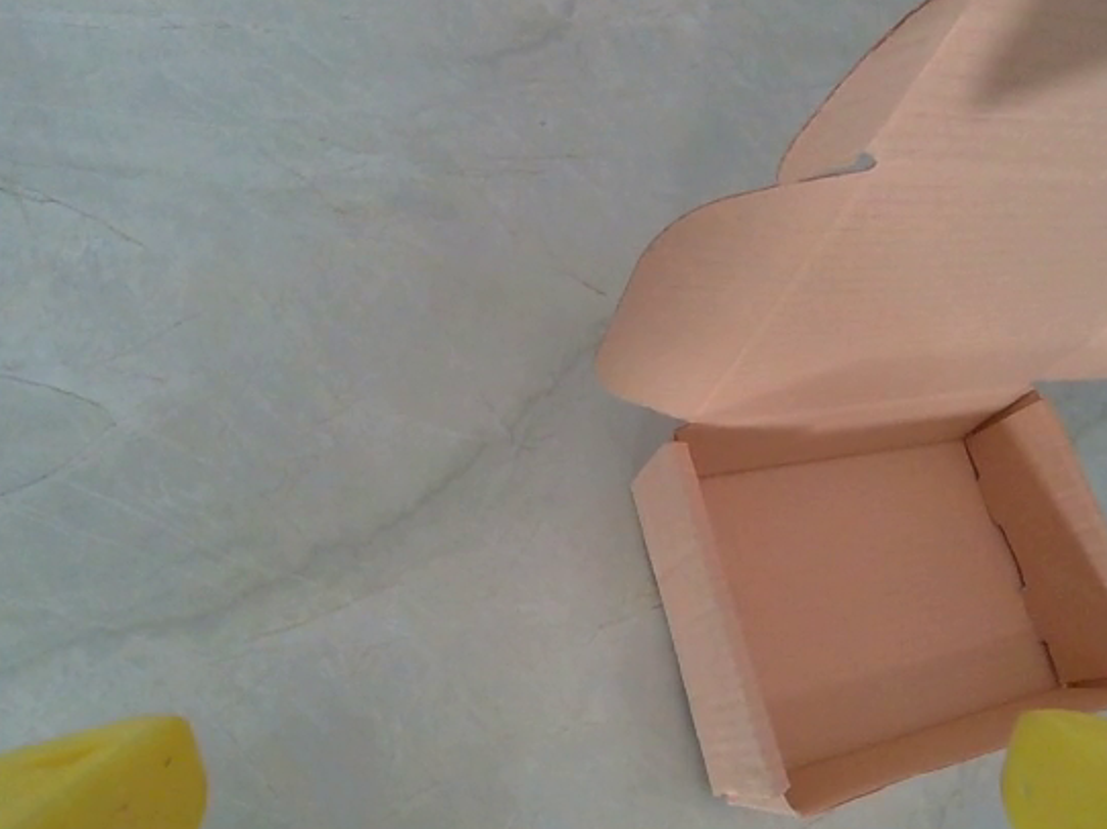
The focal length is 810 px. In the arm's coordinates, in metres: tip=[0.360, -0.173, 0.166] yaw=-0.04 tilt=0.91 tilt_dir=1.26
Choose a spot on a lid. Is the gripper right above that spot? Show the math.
Lid: at (975, 248)
Going straight down, the gripper lands at: (426, 782)
Gap right in the picture ≈ 0.101 m
Gap up in the picture ≈ 0.113 m
Picture right, in the arm's axes = (cos(yaw), sin(yaw)) = (cos(-0.04), sin(-0.04)) = (0.999, -0.040)
Picture up, in the arm's axes = (-sin(yaw), cos(yaw)) = (0.040, 0.999)
Move = gap right × picture right + gap up × picture up = 0.101 × (0.999, -0.040) + 0.113 × (0.040, 0.999) = (0.105, 0.109) m
Goal = tip + move = (0.360, -0.173) + (0.105, 0.109) = (0.465, -0.064) m
Distance to move = √(0.105² + 0.109²) = 0.151 m
Lined up (within 0.02 m)? 0.151 ≥ 0.02, so no
